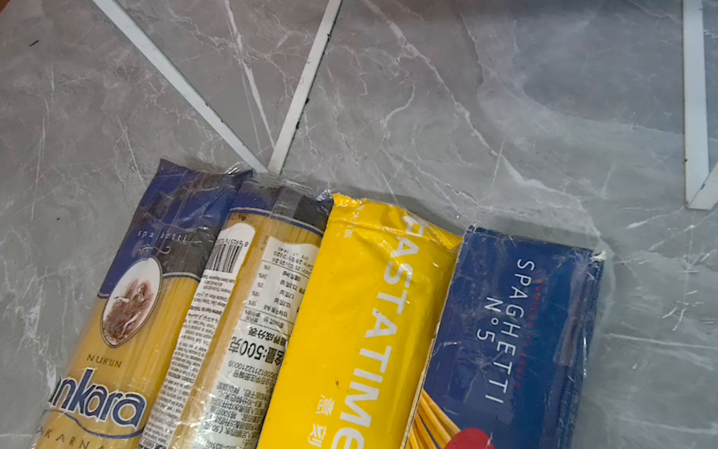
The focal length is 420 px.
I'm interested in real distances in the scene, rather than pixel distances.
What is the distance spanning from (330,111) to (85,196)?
0.736 ft

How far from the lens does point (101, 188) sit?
0.399 metres

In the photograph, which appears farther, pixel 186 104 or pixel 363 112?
pixel 186 104

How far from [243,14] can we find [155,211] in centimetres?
21.8

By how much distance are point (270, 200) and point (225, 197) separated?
4.5cm

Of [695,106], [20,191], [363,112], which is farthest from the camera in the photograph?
[20,191]

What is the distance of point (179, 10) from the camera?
1.583 ft

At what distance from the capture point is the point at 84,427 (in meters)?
0.262

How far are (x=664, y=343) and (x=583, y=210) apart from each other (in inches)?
3.24

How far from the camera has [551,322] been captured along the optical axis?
0.184m

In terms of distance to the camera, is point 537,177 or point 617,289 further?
point 537,177

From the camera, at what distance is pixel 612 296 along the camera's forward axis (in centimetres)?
20.7

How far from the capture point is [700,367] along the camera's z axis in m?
0.177

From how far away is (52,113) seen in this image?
0.477 meters

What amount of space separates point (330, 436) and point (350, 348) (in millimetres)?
41

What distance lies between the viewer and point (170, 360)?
0.262 metres

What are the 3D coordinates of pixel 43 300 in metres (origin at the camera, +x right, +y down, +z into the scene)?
(-0.238, 0.057, 0.365)

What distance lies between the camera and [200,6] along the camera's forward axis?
1.550ft

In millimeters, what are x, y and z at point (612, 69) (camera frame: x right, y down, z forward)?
(173, -99, 268)

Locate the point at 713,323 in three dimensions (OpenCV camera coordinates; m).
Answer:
(0.180, 0.047, 0.183)

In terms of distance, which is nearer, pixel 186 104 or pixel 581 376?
pixel 581 376

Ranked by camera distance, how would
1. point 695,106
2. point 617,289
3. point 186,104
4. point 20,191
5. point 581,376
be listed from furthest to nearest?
point 20,191
point 186,104
point 695,106
point 617,289
point 581,376

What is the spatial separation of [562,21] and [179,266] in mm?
313
